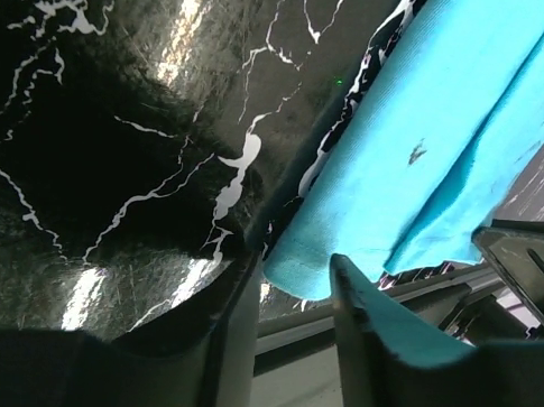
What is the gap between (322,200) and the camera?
5.90 inches

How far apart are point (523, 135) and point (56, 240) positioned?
242 mm

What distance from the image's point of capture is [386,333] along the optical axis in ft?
0.247

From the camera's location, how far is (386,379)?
62 millimetres

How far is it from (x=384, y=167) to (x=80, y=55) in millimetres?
114

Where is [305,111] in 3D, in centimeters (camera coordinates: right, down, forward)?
(1.0, -2.6, 12.6)

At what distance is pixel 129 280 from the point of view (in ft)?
0.406

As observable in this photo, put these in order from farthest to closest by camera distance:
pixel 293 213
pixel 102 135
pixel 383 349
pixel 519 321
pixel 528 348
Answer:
pixel 519 321 > pixel 293 213 > pixel 102 135 > pixel 383 349 > pixel 528 348

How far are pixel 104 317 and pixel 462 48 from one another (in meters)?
0.144

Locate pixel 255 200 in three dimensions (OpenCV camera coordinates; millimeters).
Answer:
(-5, -1, 136)

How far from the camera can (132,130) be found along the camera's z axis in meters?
0.095

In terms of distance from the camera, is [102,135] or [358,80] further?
[358,80]

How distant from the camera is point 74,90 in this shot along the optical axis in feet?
0.269

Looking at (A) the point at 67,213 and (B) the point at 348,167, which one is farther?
(B) the point at 348,167

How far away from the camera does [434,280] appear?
0.366 meters

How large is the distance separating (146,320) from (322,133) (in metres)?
0.080

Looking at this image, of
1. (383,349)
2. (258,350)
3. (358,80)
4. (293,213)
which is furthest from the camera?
(258,350)

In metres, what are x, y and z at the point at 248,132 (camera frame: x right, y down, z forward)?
(-0.006, -0.019, 0.117)

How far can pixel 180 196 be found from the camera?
0.380ft

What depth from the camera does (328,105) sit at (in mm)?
130

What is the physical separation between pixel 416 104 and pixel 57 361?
0.140 meters

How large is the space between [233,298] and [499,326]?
0.511 meters

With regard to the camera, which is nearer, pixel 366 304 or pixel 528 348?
pixel 528 348
